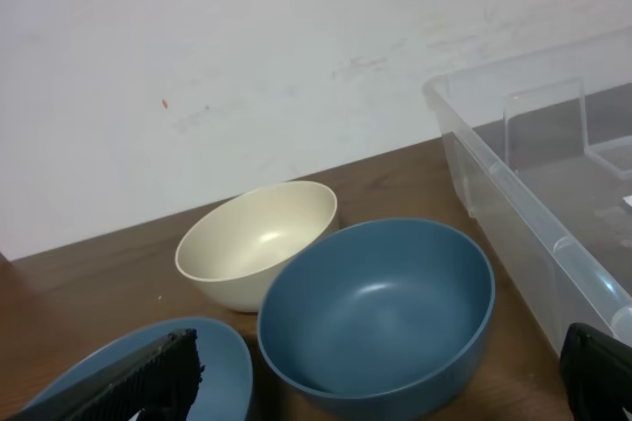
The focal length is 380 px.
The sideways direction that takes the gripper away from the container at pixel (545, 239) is left.
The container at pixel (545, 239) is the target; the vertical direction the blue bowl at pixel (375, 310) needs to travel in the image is up.
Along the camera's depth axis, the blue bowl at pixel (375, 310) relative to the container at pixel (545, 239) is farther.
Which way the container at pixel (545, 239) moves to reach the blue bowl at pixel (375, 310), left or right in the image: left.
